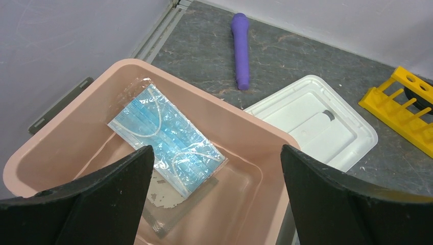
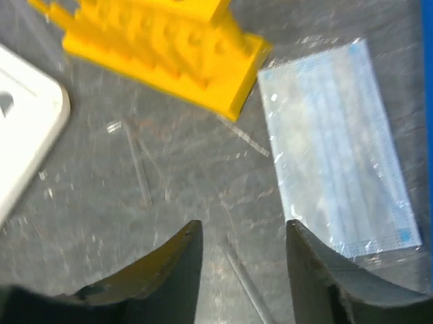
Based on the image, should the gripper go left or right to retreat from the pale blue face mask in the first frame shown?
right
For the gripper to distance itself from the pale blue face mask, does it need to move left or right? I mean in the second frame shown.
left
